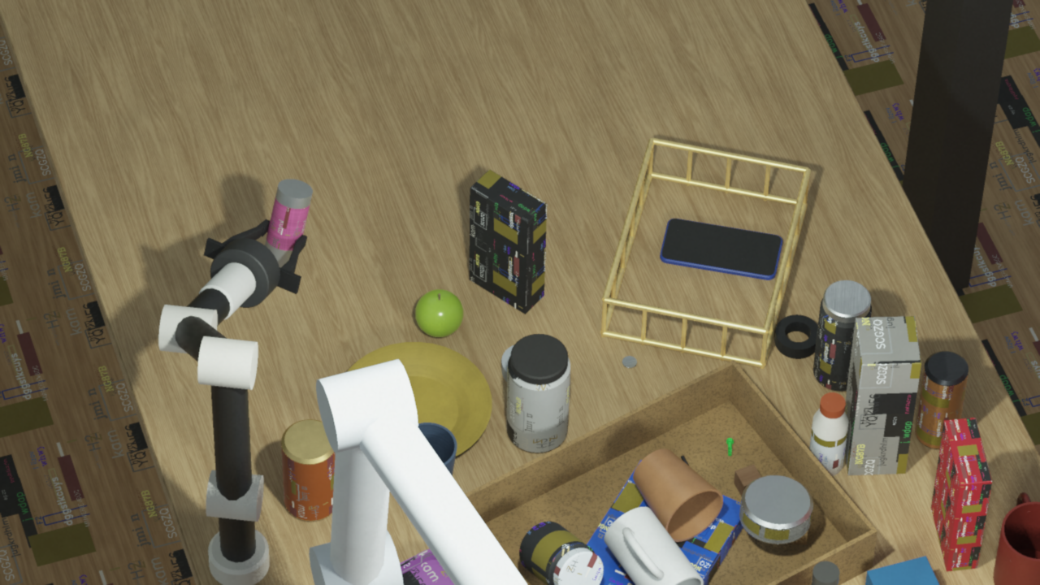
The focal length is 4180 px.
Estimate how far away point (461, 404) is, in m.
5.095
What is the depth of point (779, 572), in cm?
494.8
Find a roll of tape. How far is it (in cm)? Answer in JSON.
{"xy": [793, 346], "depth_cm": 514.2}
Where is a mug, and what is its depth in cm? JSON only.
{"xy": [1019, 545], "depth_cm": 496.4}
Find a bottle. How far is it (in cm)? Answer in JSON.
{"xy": [288, 218], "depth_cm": 501.3}
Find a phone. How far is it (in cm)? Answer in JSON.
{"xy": [721, 249], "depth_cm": 525.2}
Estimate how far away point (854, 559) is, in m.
4.916
